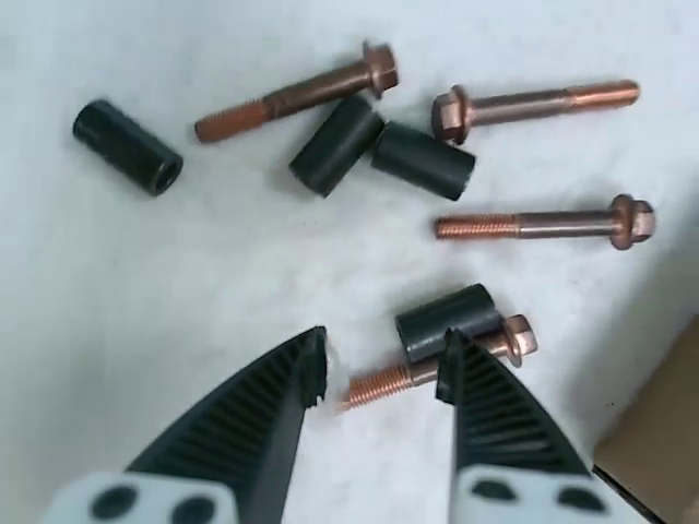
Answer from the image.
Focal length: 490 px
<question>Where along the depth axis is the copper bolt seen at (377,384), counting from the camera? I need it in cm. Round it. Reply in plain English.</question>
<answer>Seen from the camera, the copper bolt seen at (377,384) lies at a depth of 18 cm.</answer>
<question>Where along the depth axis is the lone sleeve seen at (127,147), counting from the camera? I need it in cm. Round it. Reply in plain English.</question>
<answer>From the viewpoint of this photo, the lone sleeve seen at (127,147) is 16 cm away.</answer>
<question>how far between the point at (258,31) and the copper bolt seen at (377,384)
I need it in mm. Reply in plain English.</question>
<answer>The Euclidean distance from the point at (258,31) to the copper bolt seen at (377,384) measures 133 mm.</answer>
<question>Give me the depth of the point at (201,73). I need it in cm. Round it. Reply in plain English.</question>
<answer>The range from the camera to the point at (201,73) is 18 cm.</answer>
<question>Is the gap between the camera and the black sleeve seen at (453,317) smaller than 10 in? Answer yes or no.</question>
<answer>Yes</answer>
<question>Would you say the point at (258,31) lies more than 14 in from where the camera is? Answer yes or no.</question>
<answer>No</answer>
